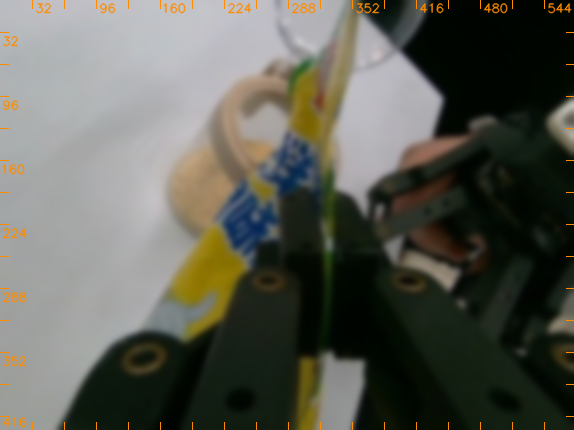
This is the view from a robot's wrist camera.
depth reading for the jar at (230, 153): 199mm.
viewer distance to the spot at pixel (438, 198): 189mm.
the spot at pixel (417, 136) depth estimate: 472mm.
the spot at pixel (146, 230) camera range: 251mm.
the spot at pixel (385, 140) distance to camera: 433mm.
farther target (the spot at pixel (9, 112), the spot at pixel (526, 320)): The spot at pixel (9, 112).
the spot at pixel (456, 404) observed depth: 48mm.
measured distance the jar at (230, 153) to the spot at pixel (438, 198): 105mm.
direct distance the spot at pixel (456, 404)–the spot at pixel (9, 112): 274mm.
